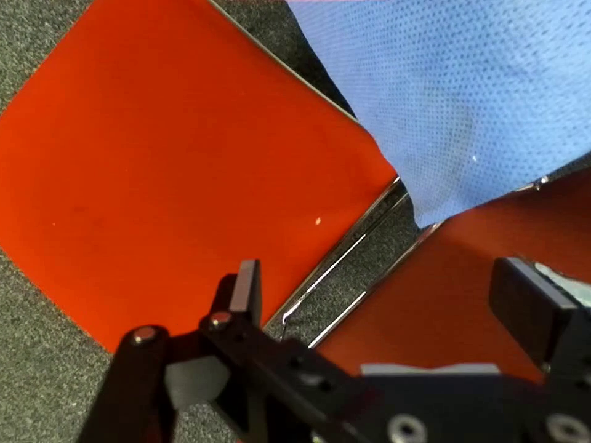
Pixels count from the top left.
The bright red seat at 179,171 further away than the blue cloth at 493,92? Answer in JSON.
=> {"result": true}
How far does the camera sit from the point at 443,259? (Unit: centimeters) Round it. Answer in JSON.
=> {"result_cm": 49}
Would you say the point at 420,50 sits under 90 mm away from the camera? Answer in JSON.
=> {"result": false}
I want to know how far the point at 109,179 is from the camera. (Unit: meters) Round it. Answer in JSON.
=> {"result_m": 0.53}
